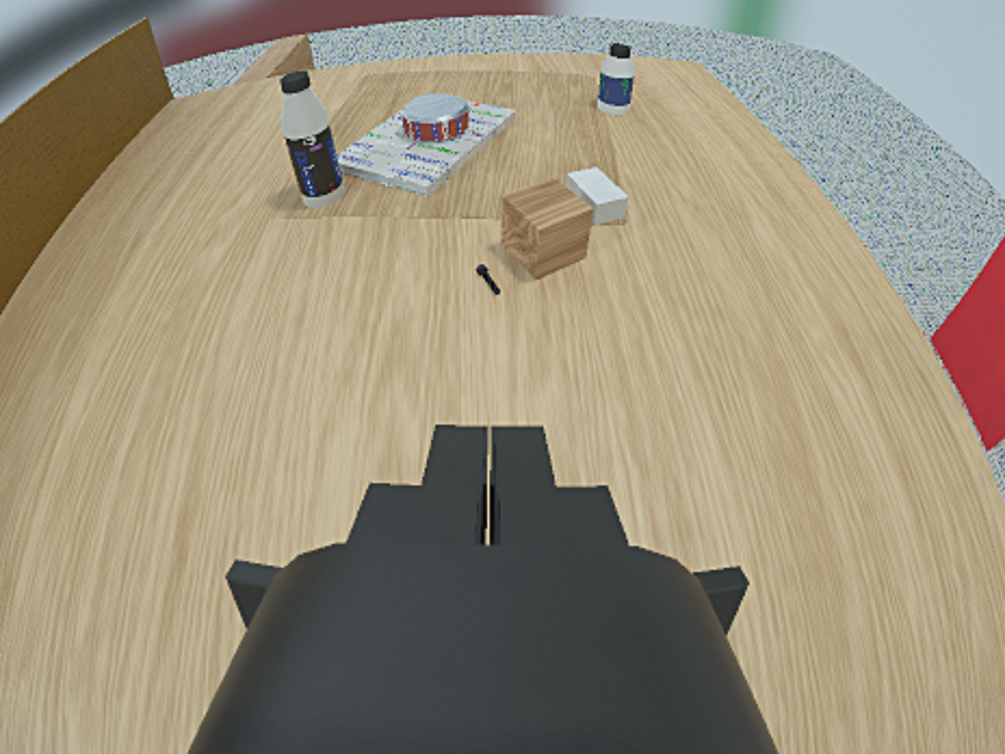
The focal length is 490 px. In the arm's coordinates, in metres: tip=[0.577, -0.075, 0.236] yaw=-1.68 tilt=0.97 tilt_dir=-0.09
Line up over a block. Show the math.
Block: at (546, 226)
Spot straight below the gripper: (494, 575)
Offset right in the picture: about 0.042 m
Offset up in the picture: about 0.257 m
Picture right, in the arm's axes = (cos(yaw), sin(yaw)) = (cos(-1.68), sin(-1.68)) = (-0.109, -0.994)
Picture up, in the arm's axes = (-sin(yaw), cos(yaw)) = (0.994, -0.109)
Move = offset right * picture right + offset up * picture up = 0.042 * (-0.109, -0.994) + 0.257 * (0.994, -0.109) = (0.251, -0.070) m
Target = tip + move = (0.577, -0.075) + (0.251, -0.070) = (0.828, -0.145) m
Length of the move = sqrt(0.251^2 + (-0.070)^2) = 0.261 m
Lined up to begin with (within 0.02 m)? 0.261 >= 0.02, so no
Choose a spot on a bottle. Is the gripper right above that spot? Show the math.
Bottle: at (310, 141)
Spot straight below the gripper: (494, 575)
Offset right in the picture: about -0.188 m
Offset up in the picture: about 0.376 m
Picture right, in the arm's axes = (cos(yaw), sin(yaw)) = (cos(-1.68), sin(-1.68)) = (-0.109, -0.994)
Picture up, in the arm's axes = (-sin(yaw), cos(yaw)) = (0.994, -0.109)
Move = offset right * picture right + offset up * picture up = -0.188 * (-0.109, -0.994) + 0.376 * (0.994, -0.109) = (0.394, 0.146) m
Target = tip + move = (0.577, -0.075) + (0.394, 0.146) = (0.971, 0.071) m
Length of the move = sqrt(0.394^2 + 0.146^2) = 0.420 m
Lined up (within 0.02 m)? 0.420 >= 0.02, so no
